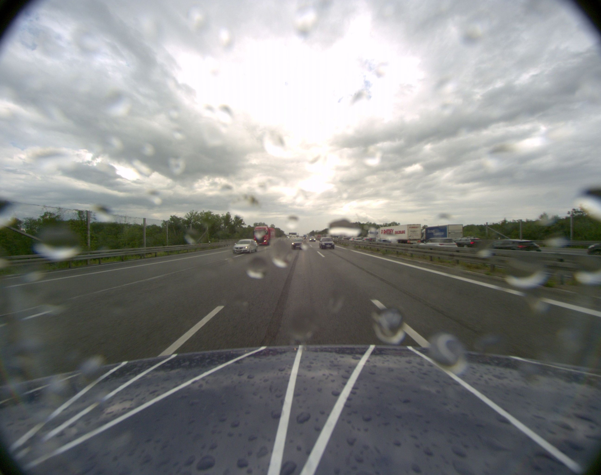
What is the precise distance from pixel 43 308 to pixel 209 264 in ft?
26.8

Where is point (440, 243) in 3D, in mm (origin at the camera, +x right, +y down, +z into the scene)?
(13334, 395, 20250)

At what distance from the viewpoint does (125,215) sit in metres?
20.3

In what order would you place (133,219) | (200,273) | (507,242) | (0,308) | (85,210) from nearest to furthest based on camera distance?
(0,308) < (200,273) < (85,210) < (133,219) < (507,242)

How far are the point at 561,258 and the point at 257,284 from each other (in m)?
8.70

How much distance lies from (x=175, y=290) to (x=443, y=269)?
10.7m

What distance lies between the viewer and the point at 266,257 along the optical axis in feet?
56.7

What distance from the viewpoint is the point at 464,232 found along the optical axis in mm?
34431

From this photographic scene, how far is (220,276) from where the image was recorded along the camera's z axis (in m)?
9.31

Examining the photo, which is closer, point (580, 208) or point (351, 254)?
point (351, 254)

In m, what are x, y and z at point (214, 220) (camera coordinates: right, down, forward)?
(-32.58, -7.08, 79.11)

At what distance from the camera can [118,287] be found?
298 inches

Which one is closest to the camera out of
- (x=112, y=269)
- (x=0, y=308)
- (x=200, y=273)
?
(x=0, y=308)

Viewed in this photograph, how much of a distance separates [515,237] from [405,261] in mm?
37311

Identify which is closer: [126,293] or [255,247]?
[126,293]

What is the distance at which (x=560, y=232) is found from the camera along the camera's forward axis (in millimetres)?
30803

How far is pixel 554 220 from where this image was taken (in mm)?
37147

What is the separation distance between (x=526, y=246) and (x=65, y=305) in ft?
83.5

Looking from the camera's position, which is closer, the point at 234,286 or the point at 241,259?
the point at 234,286

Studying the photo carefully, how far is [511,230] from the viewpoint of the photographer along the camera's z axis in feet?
127

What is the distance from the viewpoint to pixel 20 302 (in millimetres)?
6157

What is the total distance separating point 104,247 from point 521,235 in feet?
305

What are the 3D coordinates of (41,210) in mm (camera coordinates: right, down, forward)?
(-17106, -1939, 13862)
